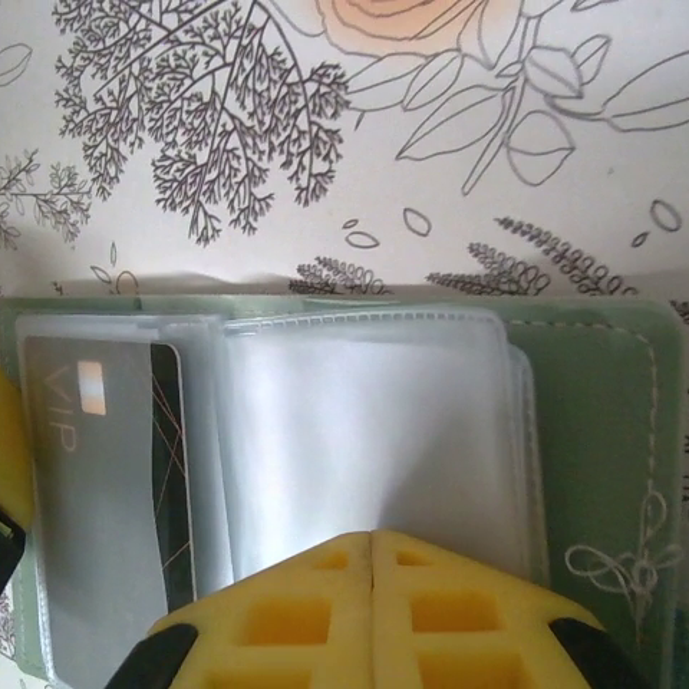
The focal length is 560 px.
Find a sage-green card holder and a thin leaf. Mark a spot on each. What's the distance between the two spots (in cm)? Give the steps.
Sage-green card holder: at (605, 358), depth ≈ 7.5 cm
Thin leaf: at (470, 114), depth ≈ 8.1 cm
Offset in the image plane ≈ 3.9 cm
Depth offset = 8.1 − 7.5 = 0.6 cm
Total distance = √(offset in the image plane² + depth offset²) = √(3.9² + 0.6²) = 3.9 cm
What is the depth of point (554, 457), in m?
0.080
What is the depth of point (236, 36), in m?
0.101
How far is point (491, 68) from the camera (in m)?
0.079
